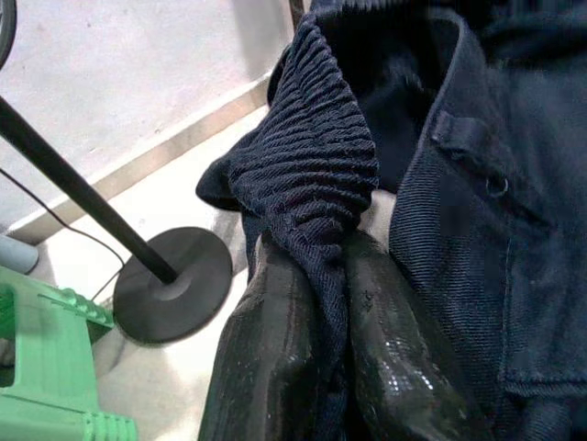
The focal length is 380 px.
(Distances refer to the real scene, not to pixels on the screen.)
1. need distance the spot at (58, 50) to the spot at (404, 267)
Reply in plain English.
roughly 1018 millimeters
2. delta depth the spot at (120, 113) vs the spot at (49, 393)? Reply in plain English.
Roughly 390 millimeters farther from the camera.
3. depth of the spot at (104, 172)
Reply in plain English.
It's about 1052 millimeters away.
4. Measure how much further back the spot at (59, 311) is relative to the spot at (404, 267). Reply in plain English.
About 647 millimeters.
